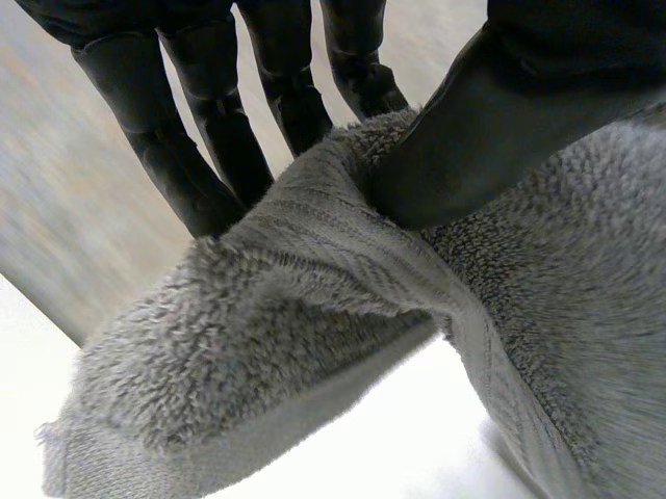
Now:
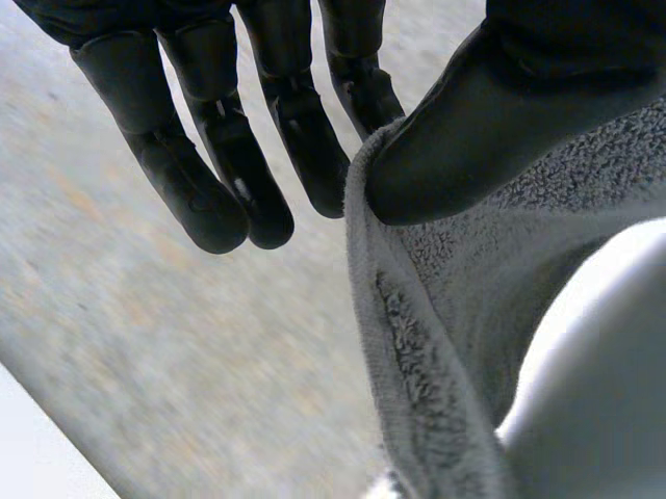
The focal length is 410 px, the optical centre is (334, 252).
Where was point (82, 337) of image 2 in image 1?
[24, 202]
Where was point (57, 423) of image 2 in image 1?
[5, 276]
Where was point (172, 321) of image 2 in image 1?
[114, 197]
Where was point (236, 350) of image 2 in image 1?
[175, 229]
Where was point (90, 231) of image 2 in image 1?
[23, 96]
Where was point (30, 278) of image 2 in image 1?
out of view
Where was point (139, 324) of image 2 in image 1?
[82, 196]
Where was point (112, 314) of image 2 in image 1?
[54, 183]
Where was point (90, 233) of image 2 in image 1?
[24, 98]
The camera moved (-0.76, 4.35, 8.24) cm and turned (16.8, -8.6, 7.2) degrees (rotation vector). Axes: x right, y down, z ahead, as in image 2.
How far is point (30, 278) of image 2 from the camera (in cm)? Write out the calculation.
In image 1: out of view, so can't triangulate
Estimated depth ≈ 57.8 cm
